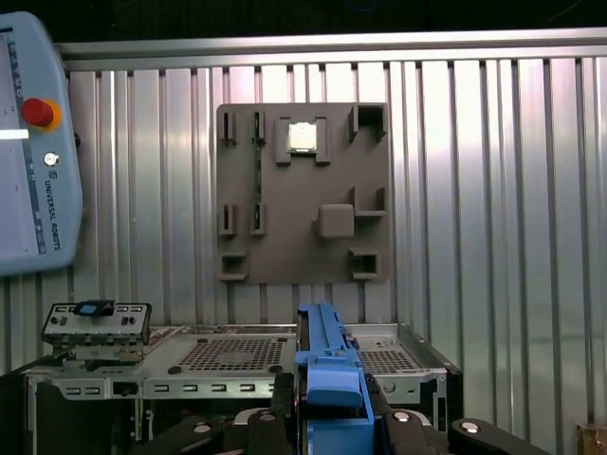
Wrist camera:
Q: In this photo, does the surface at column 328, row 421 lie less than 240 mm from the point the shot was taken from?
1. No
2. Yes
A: 2
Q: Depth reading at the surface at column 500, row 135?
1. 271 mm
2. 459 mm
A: 2
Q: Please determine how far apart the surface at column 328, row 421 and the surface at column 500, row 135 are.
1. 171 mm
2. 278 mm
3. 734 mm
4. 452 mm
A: 4
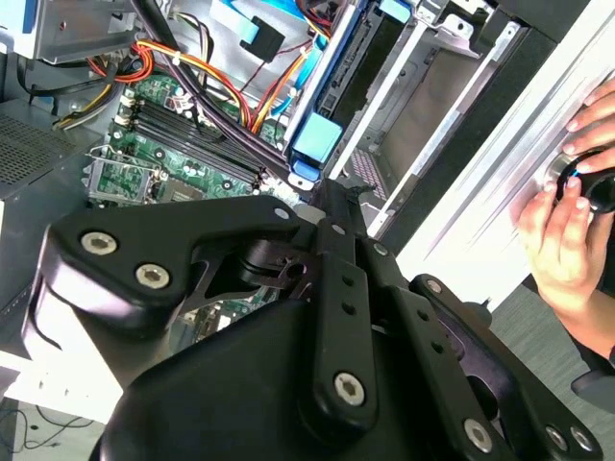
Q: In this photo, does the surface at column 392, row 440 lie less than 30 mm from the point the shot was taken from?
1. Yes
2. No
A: 2
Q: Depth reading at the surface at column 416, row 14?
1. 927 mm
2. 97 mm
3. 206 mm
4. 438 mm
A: 3
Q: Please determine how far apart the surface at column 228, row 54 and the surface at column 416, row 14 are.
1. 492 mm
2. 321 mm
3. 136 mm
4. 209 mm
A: 4
